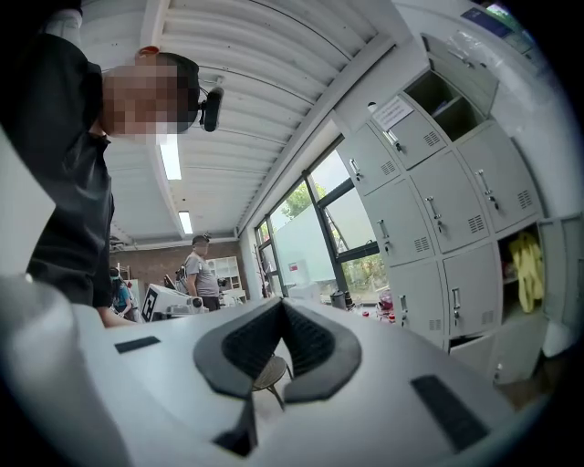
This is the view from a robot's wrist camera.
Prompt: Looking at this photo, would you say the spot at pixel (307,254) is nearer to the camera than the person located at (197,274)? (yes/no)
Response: No

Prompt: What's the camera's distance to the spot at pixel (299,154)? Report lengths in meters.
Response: 1.92 m

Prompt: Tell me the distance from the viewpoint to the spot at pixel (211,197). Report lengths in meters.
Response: 2.71 m

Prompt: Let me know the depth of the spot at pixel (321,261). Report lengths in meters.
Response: 2.20 m

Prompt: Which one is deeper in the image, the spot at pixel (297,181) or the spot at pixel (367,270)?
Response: The spot at pixel (297,181)

